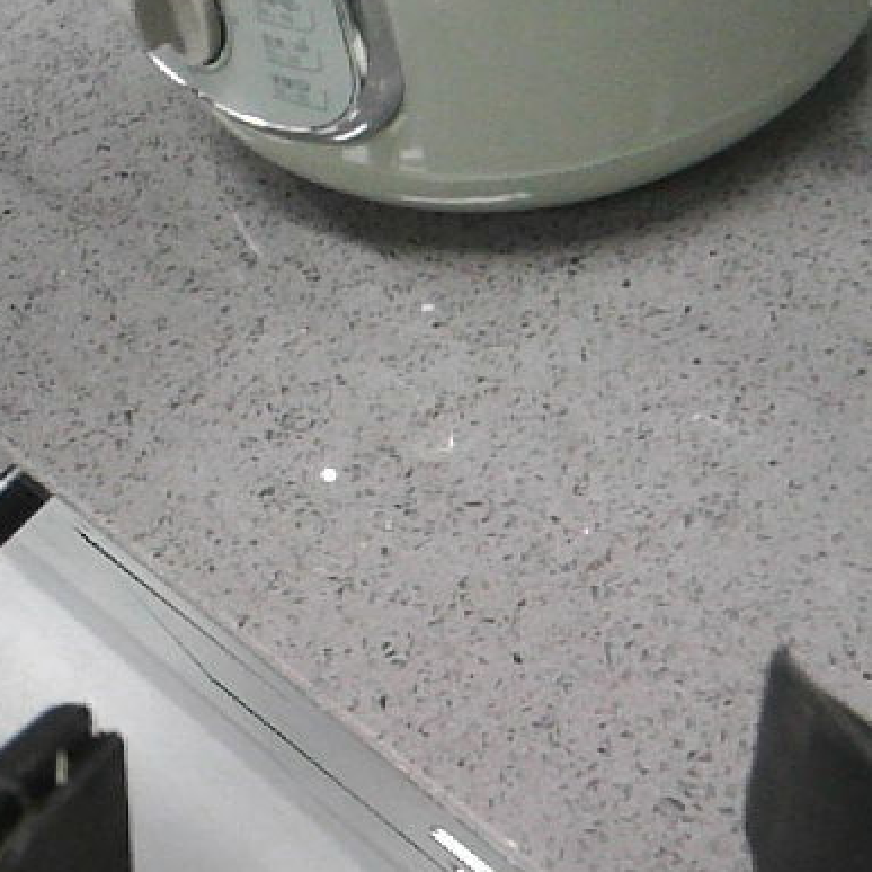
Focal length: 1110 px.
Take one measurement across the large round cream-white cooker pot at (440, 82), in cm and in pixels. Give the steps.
True size ≈ 18.1 cm
Opposite edges: (181, 83), (812, 83)
Size in pixels = 812 - 181 = 631 px
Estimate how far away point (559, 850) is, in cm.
25.1
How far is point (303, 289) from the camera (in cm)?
34.7
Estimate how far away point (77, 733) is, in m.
0.10
